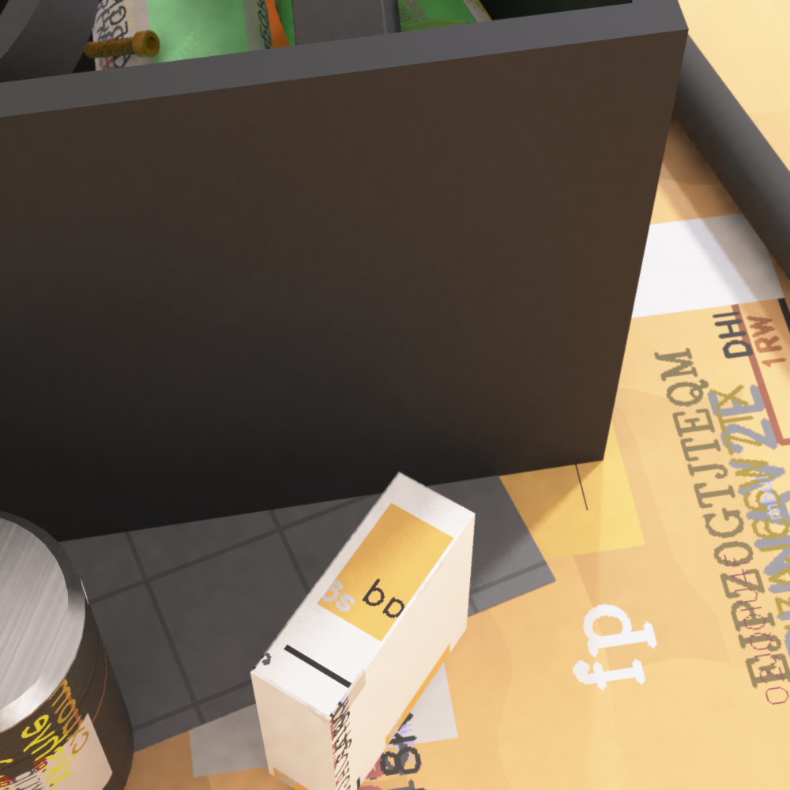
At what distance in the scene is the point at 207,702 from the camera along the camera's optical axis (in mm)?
565

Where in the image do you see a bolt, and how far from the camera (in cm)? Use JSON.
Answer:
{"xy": [126, 46], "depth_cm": 58.1}

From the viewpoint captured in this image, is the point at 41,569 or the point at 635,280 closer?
the point at 41,569

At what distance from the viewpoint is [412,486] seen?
0.51 meters

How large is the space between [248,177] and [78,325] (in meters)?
0.08

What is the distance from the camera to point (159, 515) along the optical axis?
596mm

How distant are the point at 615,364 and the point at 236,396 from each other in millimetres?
130

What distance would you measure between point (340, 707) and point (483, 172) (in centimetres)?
15.8

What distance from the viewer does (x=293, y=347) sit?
523 mm

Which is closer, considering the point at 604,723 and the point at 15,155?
the point at 15,155

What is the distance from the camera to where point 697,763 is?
0.55 metres

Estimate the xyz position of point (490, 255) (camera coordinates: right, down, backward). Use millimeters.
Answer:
(29, -42, -501)

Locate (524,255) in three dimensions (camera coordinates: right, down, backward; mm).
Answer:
(40, -42, -504)

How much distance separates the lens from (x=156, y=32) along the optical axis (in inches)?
23.04

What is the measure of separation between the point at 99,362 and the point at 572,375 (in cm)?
16.1

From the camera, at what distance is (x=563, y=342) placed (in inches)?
21.54

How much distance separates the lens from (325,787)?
1.724 feet
